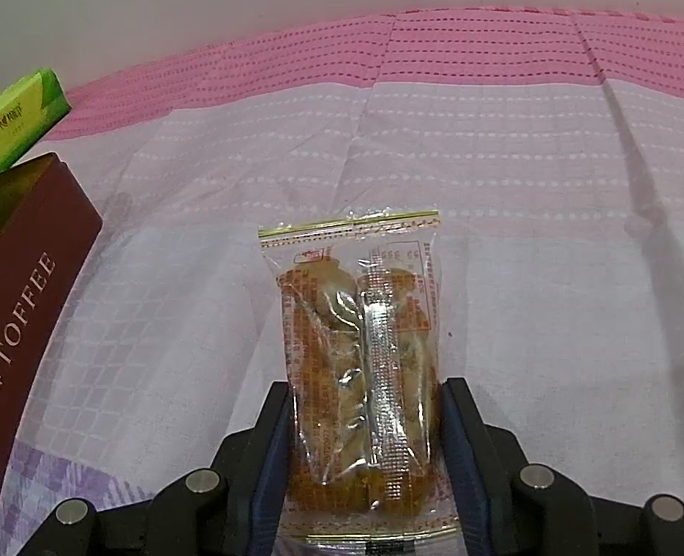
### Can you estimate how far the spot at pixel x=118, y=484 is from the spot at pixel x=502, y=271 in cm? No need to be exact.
14cm

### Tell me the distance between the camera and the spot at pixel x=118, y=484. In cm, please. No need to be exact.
11cm

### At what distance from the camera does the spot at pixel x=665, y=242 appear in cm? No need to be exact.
14cm

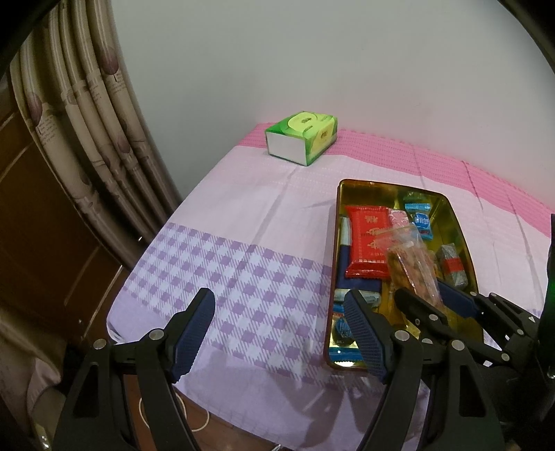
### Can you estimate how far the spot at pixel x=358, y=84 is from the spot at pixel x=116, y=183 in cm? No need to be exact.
86cm

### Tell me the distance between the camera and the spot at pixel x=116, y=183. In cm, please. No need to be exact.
64cm

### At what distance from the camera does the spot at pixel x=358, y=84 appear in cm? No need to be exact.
38cm

